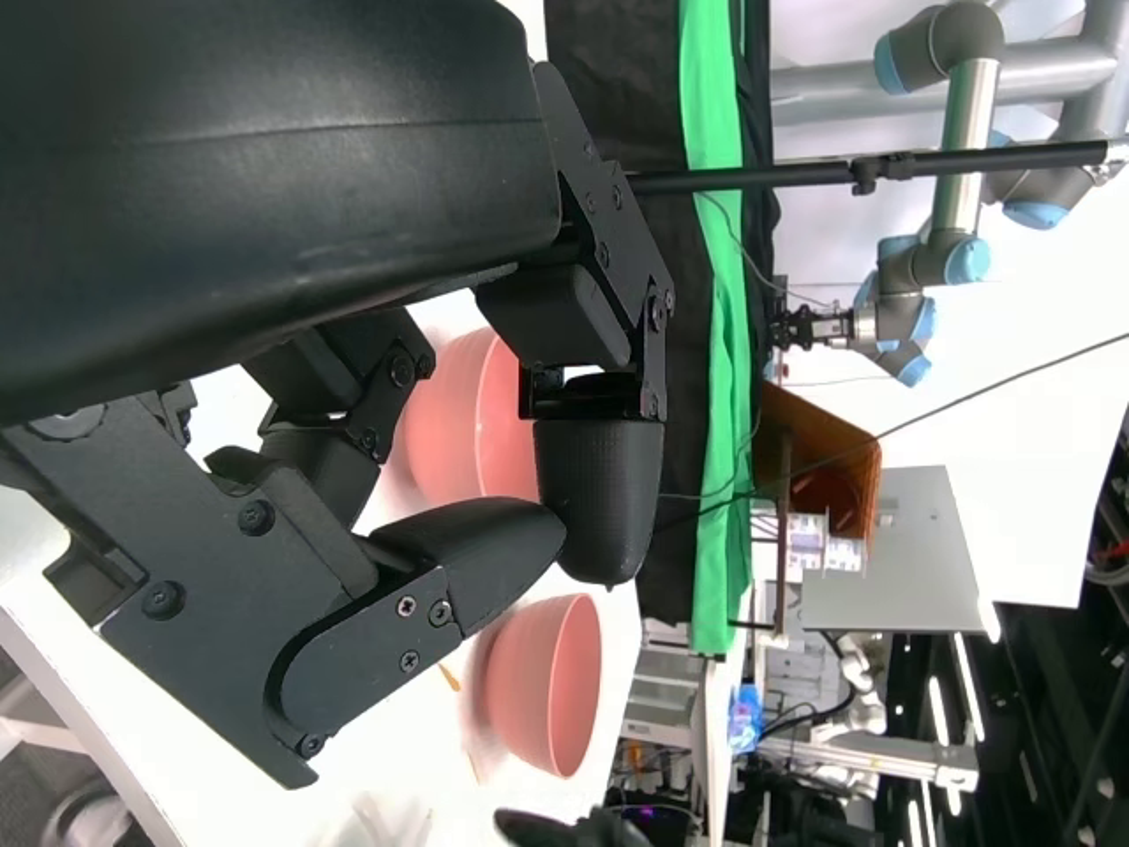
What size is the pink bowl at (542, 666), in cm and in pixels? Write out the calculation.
Actual span ≈ 10.4 cm
Edges: (543, 600), (543, 770)
Span in the image = 770 − 600 = 170 px
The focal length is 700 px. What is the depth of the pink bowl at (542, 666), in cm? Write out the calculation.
Distance from the camera = focal length × actual span / span in the image = 700 × 10.4 / 170 = 42.8 cm
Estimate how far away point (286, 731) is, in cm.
9.0
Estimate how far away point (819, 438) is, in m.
1.213
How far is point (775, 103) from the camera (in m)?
1.657
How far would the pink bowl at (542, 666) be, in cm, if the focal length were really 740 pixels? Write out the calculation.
Distance from the camera = focal length × actual span / span in the image = 740 × 10.4 / 170 = 45.3 cm
